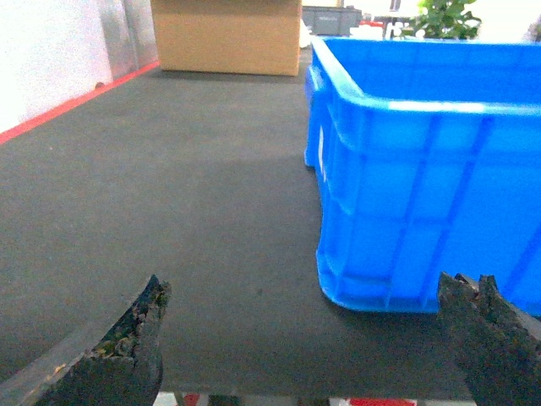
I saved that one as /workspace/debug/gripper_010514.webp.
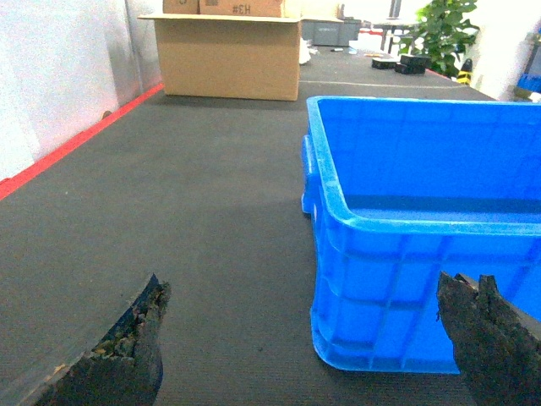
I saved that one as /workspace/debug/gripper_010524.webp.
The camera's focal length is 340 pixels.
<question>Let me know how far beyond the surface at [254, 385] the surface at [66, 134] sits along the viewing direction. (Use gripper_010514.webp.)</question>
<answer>37cm.</answer>
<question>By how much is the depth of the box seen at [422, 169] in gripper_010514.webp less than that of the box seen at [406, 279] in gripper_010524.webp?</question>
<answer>5cm.</answer>
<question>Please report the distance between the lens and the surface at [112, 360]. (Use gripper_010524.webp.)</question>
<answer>7cm.</answer>
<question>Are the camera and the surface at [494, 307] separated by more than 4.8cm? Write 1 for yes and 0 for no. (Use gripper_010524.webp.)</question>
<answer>1</answer>
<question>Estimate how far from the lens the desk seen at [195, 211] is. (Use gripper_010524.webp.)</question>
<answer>54cm.</answer>
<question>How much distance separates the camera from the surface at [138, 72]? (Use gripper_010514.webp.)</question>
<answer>114cm.</answer>
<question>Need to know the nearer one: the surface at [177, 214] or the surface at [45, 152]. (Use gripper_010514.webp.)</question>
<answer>The surface at [177, 214].</answer>
